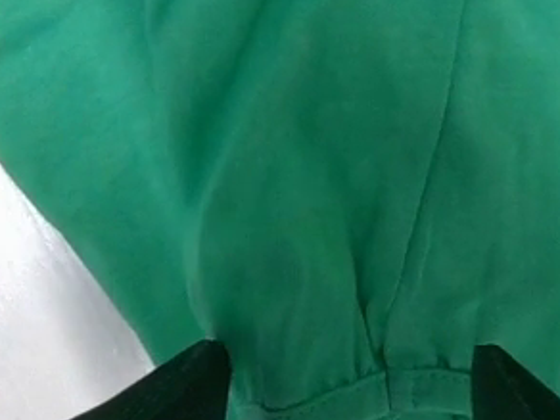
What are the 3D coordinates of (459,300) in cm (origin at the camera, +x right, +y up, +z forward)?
(3.8, -1.9, 15.4)

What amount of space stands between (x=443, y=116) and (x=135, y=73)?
5.8cm

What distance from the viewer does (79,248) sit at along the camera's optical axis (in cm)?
15.8

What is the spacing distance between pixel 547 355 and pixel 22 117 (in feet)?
0.384

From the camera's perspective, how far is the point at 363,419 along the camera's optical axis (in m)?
0.163

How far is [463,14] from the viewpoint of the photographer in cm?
13.4

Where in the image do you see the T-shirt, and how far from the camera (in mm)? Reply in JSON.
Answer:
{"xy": [513, 96], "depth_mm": 139}

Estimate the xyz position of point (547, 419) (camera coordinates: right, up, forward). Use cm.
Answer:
(3.6, -2.8, 9.6)

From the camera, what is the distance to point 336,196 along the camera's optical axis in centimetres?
14.8

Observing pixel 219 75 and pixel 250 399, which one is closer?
pixel 219 75

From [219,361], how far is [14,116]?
0.195ft

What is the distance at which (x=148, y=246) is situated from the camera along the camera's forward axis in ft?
0.522

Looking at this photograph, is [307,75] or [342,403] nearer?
[307,75]

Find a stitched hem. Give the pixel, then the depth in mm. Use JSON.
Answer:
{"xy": [321, 419], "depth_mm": 161}

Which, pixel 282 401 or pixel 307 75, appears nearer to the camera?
pixel 307 75

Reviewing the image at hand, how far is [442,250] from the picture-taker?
0.494 ft

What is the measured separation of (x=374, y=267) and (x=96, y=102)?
62 millimetres

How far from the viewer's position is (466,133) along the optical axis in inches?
5.60

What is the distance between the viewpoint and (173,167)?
149 millimetres
